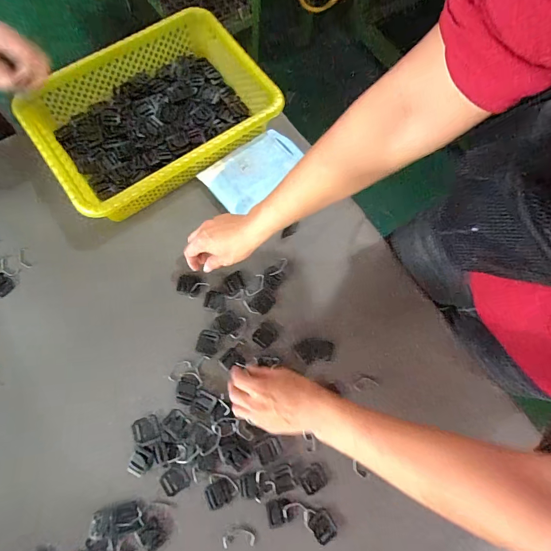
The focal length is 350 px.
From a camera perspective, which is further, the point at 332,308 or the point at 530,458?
the point at 332,308

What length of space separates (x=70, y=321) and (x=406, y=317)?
1.717 feet

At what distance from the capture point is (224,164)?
0.573 meters

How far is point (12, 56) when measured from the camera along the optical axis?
0.401 m

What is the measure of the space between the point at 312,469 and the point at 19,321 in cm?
48.2

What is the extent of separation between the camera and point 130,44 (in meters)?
0.561

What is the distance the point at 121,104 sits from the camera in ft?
1.930

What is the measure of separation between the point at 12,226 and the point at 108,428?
0.346 meters

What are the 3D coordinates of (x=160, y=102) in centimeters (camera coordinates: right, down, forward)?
(-20.2, -30.2, 59.6)

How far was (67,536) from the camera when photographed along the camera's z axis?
44.2 centimetres

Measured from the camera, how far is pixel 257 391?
15.88 inches

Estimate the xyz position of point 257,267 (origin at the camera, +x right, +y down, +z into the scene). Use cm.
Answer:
(-3.1, -1.4, 55.3)

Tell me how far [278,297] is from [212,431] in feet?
0.705

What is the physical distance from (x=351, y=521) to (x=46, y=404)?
45.2cm

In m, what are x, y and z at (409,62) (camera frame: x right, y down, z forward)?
(0.107, -0.172, 0.282)

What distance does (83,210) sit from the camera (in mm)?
473

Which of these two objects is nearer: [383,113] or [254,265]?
[383,113]

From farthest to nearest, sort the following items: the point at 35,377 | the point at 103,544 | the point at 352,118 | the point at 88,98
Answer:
1. the point at 88,98
2. the point at 35,377
3. the point at 103,544
4. the point at 352,118

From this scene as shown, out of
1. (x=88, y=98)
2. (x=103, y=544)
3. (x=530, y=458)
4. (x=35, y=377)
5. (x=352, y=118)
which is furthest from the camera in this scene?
(x=88, y=98)

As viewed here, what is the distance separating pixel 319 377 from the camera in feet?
1.702

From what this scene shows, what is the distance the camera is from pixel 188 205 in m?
0.582

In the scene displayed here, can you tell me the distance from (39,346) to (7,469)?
0.533 ft
